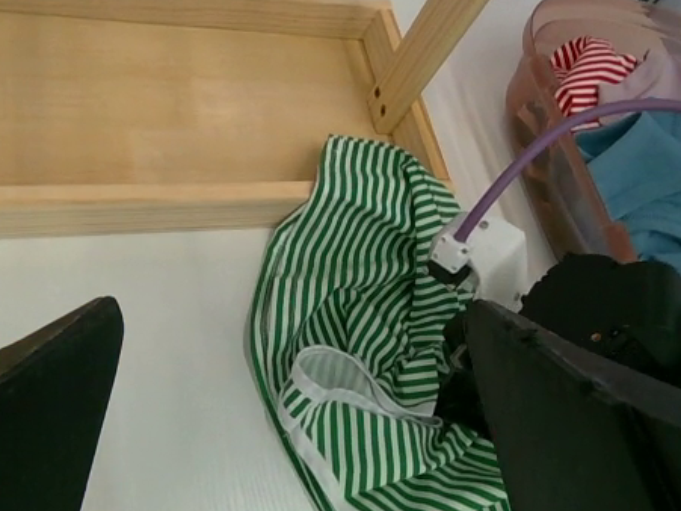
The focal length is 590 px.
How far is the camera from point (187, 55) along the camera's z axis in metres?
0.547

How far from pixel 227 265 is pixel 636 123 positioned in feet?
1.320

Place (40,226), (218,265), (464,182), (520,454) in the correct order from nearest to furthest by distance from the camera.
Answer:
(520,454)
(40,226)
(218,265)
(464,182)

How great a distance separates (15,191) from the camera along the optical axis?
38.7 centimetres

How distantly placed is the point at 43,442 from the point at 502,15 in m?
0.795

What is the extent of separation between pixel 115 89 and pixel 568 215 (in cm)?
43.6

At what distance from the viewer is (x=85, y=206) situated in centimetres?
40.8

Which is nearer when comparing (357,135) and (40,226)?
(40,226)

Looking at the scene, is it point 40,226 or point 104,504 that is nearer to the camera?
point 104,504

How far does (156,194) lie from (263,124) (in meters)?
0.157

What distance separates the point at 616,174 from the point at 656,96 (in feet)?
0.429

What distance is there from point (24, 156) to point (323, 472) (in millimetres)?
333

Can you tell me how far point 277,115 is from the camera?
0.557m

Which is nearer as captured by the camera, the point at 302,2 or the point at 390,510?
the point at 390,510

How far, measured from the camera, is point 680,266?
1.811 feet

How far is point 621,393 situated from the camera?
89 millimetres

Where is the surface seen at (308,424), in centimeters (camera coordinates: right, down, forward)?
(-2.3, 11.9, 42.0)

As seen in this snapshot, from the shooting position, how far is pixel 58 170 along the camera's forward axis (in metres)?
0.454

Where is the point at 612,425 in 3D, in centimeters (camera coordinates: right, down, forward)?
(3.7, 2.3, 8.4)

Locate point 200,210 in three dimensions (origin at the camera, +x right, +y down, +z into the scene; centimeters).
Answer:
(-11.0, -3.5, 45.4)

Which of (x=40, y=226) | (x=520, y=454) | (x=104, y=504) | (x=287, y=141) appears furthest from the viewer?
(x=287, y=141)

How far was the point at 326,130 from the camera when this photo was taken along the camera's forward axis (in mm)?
571

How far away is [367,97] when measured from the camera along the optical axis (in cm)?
60.5
